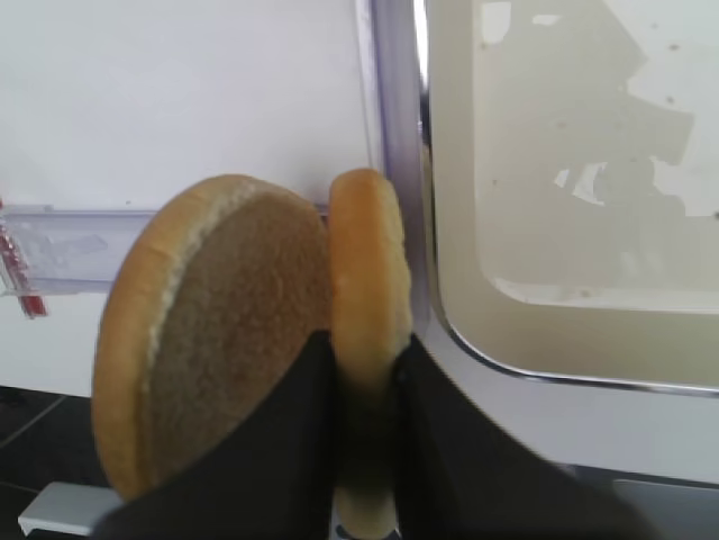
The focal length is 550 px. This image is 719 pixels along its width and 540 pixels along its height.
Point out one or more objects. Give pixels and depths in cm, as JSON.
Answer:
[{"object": "bun halves", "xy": [365, 338], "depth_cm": 9.7}, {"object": "tray", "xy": [563, 326], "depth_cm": 17.0}]

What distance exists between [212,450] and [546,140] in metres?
0.122

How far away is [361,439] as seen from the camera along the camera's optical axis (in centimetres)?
10.2

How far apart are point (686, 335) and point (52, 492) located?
302 mm

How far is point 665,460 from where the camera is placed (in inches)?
7.57

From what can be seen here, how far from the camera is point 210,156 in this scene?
188 millimetres

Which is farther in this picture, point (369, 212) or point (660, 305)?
point (660, 305)

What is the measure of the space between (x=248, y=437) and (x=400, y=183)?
0.364ft

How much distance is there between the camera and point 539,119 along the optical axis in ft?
0.500

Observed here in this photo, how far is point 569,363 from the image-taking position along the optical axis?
159 mm

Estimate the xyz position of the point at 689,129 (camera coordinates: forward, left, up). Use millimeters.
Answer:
(143, -85, 29)

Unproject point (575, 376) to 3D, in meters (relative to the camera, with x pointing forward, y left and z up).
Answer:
(0.156, -0.060, -0.037)

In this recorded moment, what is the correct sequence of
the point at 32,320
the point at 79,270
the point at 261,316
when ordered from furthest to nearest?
the point at 32,320
the point at 79,270
the point at 261,316

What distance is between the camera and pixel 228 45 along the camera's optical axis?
168 millimetres

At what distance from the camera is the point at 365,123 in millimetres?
167

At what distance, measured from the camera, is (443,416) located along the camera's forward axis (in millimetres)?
81

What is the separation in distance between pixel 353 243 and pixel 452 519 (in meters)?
0.055
